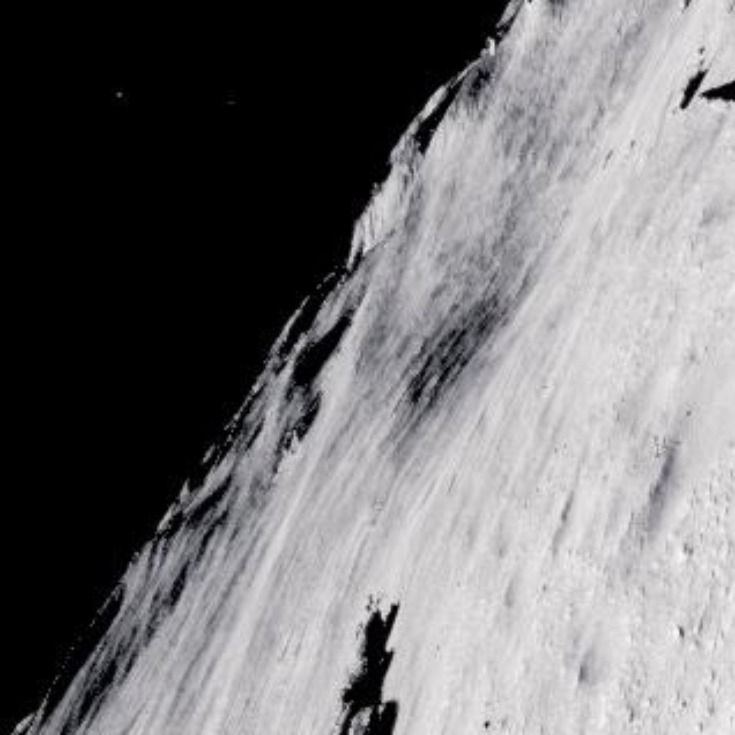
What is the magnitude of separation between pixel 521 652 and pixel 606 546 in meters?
1.36

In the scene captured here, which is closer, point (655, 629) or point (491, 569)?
point (655, 629)

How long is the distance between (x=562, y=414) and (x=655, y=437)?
3793 millimetres

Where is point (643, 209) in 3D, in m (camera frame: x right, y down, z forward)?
(4.02, -2.32, 12.26)

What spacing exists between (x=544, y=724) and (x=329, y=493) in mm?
45491

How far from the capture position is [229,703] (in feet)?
142

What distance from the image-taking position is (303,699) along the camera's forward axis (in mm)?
26750

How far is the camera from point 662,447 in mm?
5837

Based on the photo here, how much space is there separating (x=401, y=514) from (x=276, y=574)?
33109 millimetres

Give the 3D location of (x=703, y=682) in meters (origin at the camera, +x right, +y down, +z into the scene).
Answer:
(1.53, 1.49, 3.67)

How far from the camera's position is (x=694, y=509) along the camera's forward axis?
15.6ft

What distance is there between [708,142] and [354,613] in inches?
742

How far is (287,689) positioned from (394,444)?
12.7m

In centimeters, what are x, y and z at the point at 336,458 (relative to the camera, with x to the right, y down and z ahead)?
(-292, 787, 6232)

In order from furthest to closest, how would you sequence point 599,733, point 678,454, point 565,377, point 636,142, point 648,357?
point 636,142 → point 565,377 → point 648,357 → point 678,454 → point 599,733

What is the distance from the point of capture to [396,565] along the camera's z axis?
19754 millimetres

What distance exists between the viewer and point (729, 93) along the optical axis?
9.32m

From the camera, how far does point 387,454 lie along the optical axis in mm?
36916

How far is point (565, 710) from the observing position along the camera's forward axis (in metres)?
5.06

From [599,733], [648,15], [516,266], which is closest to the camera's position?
[599,733]

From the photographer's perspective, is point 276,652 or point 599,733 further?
point 276,652

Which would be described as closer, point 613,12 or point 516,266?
point 516,266

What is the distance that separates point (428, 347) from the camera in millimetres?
56462
